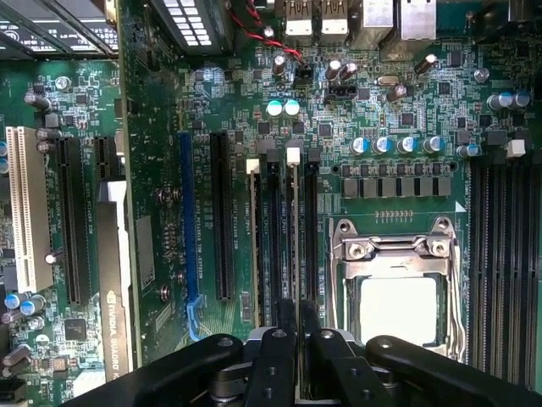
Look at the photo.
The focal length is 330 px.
The silver CPU socket located at (x=399, y=288) has a depth from the camera of 18 cm.
The point at (x=457, y=326) has a depth from the camera of 19 cm.
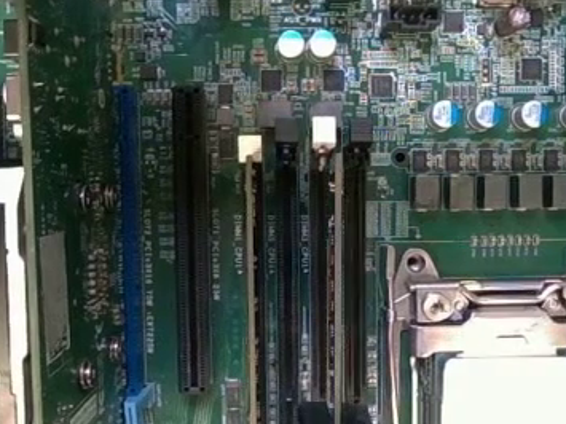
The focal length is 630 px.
The point at (x=69, y=353) has a depth from the camera of 14 cm.
The point at (x=40, y=238) has a depth from the camera of 12 cm.
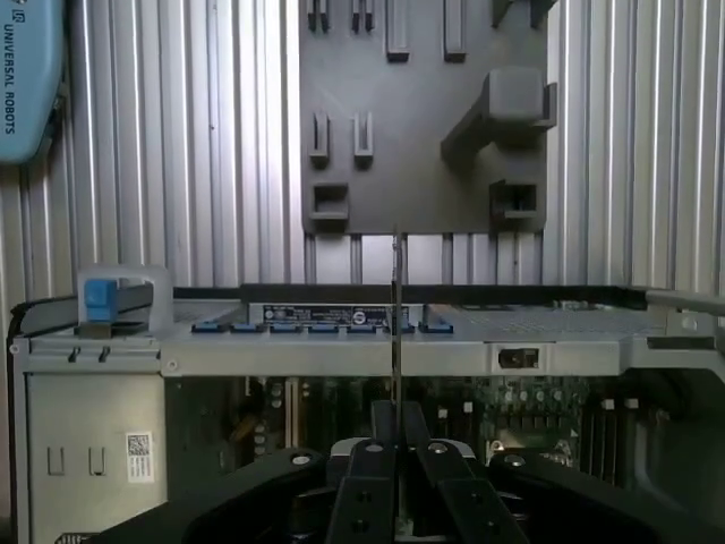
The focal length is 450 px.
The grey fixture plate located at (x=408, y=147) has a depth from the camera of 37 cm.
The slatted table located at (x=204, y=136) has a depth from the camera of 37 cm.
